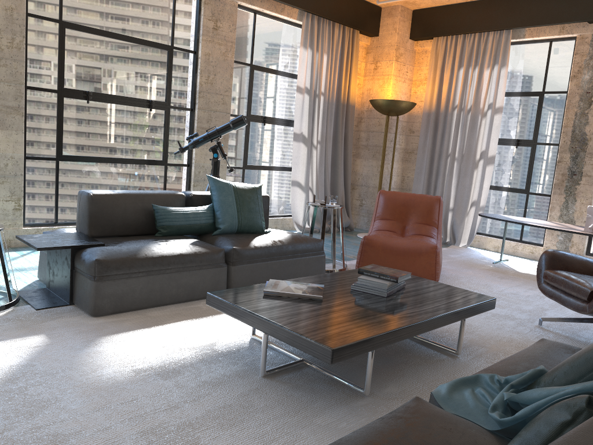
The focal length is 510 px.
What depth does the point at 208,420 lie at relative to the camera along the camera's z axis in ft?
6.71

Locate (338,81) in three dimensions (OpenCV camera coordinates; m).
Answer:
(0.58, -1.95, 7.12)

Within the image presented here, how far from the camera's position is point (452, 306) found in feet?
9.35

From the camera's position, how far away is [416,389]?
2.50 metres

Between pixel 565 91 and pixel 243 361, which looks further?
pixel 565 91

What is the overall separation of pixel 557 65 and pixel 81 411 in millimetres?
6382

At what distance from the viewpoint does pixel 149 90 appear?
5395 millimetres

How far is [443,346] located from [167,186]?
147 inches

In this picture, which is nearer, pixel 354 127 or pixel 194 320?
pixel 194 320

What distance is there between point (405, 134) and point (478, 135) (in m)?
1.28

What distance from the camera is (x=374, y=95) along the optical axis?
24.5ft

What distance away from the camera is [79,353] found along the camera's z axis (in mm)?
2550

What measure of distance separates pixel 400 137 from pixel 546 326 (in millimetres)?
4417

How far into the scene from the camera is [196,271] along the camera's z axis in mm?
3533

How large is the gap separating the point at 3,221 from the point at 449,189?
17.2 ft

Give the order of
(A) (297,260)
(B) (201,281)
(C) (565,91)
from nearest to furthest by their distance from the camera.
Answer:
(B) (201,281) → (A) (297,260) → (C) (565,91)

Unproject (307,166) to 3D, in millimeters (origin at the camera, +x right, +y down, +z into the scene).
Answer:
(150, -748, 6805)

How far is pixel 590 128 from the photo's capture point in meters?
5.91

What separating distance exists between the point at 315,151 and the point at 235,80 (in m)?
1.42

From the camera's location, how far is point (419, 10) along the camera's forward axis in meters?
7.24

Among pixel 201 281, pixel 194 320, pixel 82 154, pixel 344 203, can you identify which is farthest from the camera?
pixel 344 203

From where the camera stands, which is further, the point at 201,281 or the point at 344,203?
the point at 344,203

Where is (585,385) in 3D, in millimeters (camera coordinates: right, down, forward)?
(703, 396, 1251)
